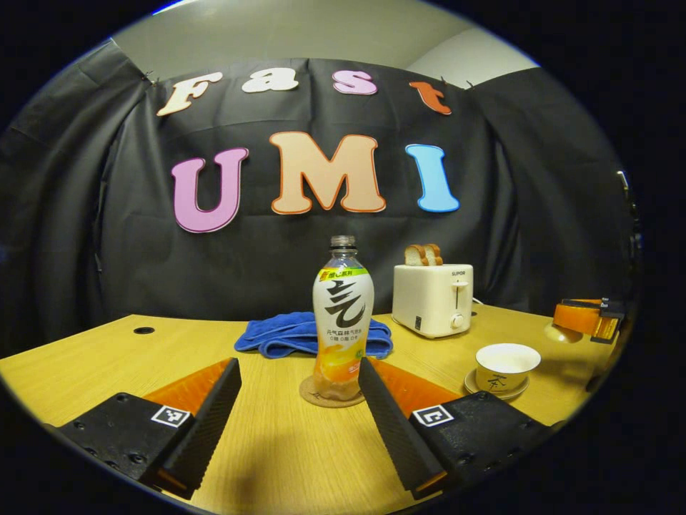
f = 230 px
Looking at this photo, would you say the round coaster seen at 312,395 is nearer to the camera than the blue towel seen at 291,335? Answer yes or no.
Yes.
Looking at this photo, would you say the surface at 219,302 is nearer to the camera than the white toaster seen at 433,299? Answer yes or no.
No.
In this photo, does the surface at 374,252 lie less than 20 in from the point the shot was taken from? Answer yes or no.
No.
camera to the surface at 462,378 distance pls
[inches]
9.8 in or so.
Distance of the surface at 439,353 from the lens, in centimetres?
It's roughly 35.0 cm from the lens.
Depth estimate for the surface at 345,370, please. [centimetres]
About 21.4 cm from the camera.
